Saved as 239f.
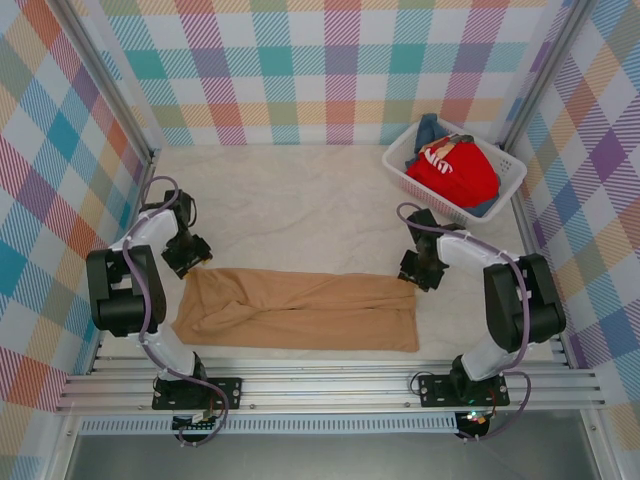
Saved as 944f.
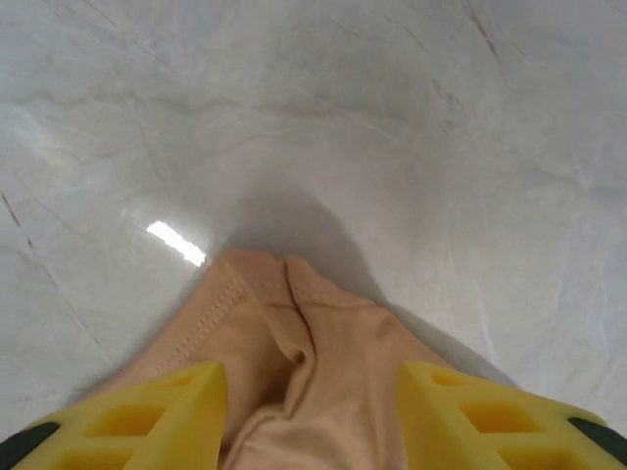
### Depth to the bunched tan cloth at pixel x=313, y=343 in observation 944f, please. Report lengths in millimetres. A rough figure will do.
About 107 millimetres

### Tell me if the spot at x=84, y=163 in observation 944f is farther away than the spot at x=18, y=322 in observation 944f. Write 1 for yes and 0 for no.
0

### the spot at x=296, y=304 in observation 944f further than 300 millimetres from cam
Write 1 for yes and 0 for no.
0

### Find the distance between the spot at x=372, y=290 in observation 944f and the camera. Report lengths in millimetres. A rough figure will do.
About 122 millimetres

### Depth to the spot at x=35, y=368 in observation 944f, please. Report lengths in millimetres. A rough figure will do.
About 139 millimetres

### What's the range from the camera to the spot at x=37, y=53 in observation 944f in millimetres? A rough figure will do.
About 98 millimetres

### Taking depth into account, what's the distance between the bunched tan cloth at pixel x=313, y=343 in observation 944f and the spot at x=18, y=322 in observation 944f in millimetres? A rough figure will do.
About 104 millimetres

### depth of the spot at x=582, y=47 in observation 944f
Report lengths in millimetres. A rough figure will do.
About 94 millimetres

